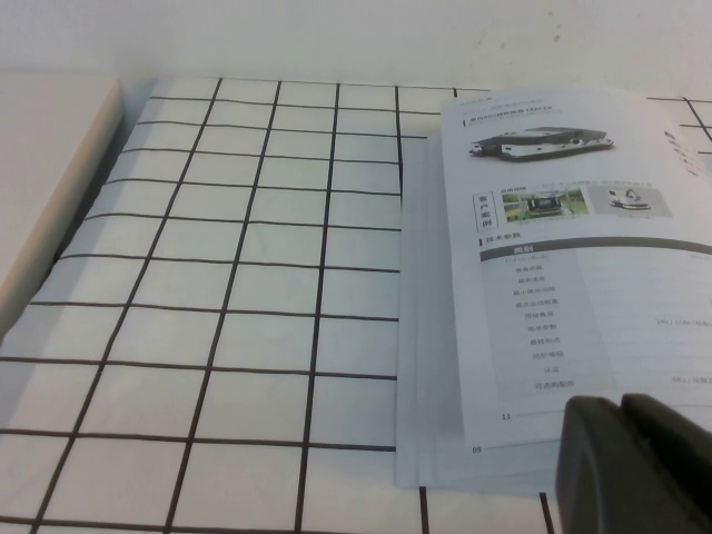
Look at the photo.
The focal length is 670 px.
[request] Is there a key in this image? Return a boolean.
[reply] false
[request] Where in the image do you see the pale raised slab, and how far from the camera (in m)?
[reply] (46, 166), 0.435 m
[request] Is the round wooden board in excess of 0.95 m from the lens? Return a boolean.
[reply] not visible
